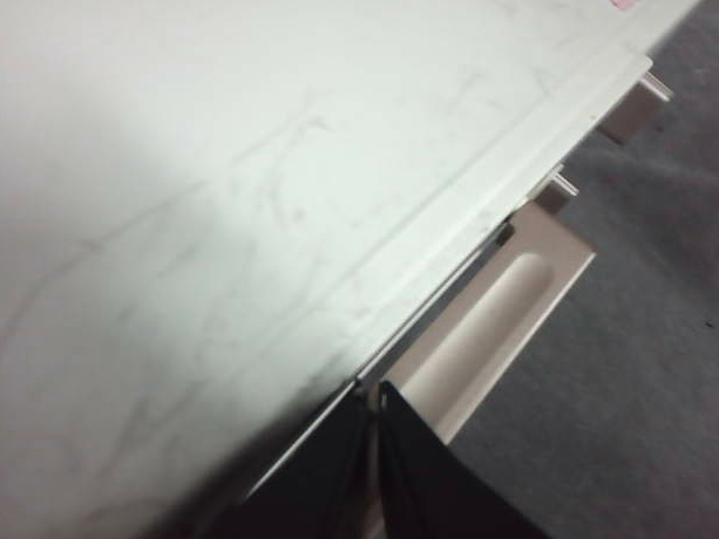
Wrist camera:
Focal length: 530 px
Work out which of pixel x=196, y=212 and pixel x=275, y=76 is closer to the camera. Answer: pixel x=196, y=212
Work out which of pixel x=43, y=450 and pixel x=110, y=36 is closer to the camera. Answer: pixel x=43, y=450
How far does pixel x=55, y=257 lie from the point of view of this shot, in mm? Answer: 118 mm
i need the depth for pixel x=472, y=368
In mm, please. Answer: 135 mm
